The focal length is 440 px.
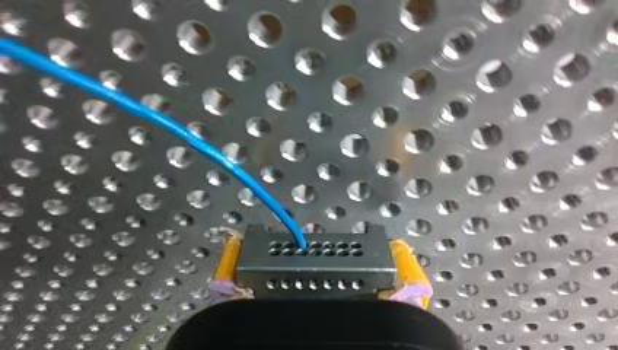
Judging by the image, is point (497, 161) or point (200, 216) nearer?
point (497, 161)

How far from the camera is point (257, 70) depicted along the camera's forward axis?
12.6cm

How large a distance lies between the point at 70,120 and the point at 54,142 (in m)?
0.013

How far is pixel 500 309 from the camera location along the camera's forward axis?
0.195 m

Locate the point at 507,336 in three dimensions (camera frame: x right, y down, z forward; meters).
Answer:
(0.094, 0.071, 0.210)

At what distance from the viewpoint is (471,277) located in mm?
181

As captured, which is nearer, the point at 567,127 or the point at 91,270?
the point at 567,127

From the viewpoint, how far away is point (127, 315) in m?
0.226

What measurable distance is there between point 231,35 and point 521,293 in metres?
0.155

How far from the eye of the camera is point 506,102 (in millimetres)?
127

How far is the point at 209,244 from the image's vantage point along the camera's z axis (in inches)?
7.15

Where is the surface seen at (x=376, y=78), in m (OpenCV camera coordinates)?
(0.019, -0.031, 0.125)

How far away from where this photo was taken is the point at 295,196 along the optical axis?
0.160 meters

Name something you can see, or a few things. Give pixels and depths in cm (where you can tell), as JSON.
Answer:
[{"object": "cable", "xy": [150, 113]}, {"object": "connector", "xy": [314, 253], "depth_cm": 12.0}]

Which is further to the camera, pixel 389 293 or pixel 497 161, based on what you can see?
pixel 497 161

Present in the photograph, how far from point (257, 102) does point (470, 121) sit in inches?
2.53

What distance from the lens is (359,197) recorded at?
158mm
